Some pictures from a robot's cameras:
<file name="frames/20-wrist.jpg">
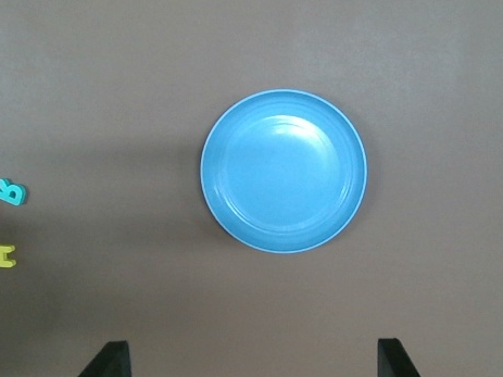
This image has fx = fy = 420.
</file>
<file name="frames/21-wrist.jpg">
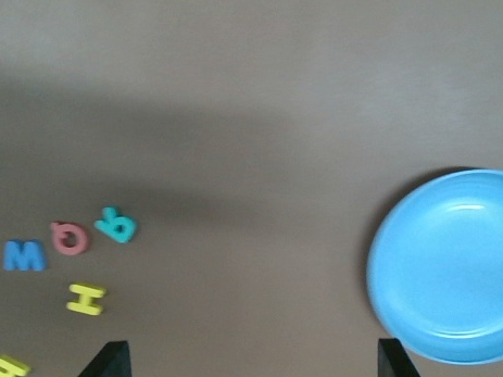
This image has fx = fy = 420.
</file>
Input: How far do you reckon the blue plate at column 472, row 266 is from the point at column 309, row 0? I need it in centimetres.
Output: 30.1 centimetres
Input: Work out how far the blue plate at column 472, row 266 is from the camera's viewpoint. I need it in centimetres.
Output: 40.2 centimetres
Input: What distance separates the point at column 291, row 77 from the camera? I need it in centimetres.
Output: 39.5 centimetres
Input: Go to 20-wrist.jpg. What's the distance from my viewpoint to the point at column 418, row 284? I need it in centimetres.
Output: 53.0 centimetres
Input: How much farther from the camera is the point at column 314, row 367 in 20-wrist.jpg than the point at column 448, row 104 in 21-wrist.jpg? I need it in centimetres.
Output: 18.0 centimetres
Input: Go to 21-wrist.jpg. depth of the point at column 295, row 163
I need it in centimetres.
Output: 40.8 centimetres
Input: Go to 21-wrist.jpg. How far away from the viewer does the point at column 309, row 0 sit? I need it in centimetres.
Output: 38.2 centimetres
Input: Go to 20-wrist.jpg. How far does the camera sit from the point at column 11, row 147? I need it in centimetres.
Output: 55.0 centimetres
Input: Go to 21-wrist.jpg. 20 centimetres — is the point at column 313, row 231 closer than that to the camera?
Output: no
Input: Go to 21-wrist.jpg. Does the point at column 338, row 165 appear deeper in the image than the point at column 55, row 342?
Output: no
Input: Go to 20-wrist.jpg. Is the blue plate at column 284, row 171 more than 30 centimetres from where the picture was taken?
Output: yes
